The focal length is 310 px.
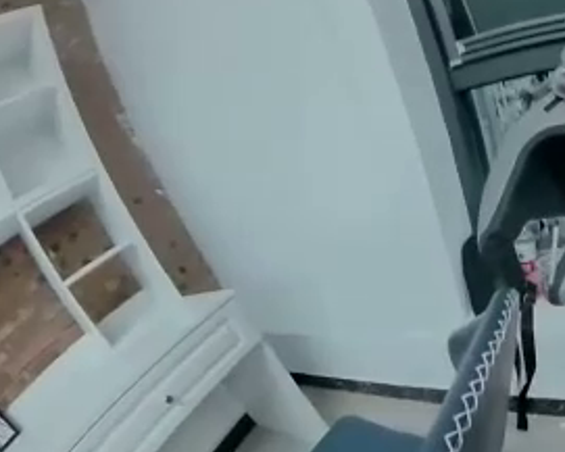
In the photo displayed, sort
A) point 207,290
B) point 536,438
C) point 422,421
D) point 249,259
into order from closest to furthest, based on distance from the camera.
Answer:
1. point 536,438
2. point 422,421
3. point 249,259
4. point 207,290

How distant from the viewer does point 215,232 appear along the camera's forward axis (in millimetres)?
1409

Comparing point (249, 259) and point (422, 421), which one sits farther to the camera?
point (249, 259)

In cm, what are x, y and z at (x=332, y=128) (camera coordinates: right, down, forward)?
(11.6, -25.2, 83.4)

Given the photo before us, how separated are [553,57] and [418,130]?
0.42m

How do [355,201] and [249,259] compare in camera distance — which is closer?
[355,201]

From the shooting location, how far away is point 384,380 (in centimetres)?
108.9

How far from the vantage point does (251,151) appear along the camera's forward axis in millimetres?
1064

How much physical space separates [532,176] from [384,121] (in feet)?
2.04

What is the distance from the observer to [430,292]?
807mm

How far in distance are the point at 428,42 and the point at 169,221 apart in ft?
4.00

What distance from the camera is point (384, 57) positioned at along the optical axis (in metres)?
0.68

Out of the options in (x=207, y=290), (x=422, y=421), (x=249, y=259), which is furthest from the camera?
(x=207, y=290)

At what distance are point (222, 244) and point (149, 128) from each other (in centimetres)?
58.2

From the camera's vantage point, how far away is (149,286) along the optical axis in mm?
1230

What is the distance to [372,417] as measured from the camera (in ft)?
3.50

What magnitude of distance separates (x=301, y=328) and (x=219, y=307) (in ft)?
1.86

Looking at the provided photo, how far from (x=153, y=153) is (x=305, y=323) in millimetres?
987

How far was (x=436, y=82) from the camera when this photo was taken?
2.693ft

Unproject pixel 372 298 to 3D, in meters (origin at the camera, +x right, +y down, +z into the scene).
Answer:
(0.279, 0.226, 0.968)

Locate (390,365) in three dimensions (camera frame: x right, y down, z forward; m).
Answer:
(0.381, 0.507, 1.033)

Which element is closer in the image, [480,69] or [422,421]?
[480,69]

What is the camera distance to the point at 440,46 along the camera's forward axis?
0.81m
